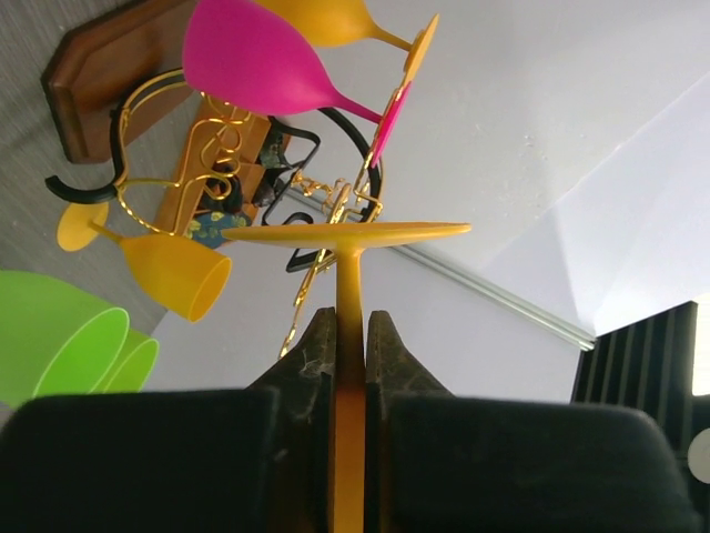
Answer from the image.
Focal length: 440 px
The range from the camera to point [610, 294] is 95.8 centimetres.
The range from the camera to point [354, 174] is 97.3 centimetres.
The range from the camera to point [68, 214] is 45.2 centimetres.
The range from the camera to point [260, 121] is 76.5 centimetres.
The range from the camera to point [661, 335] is 251.6 centimetres.
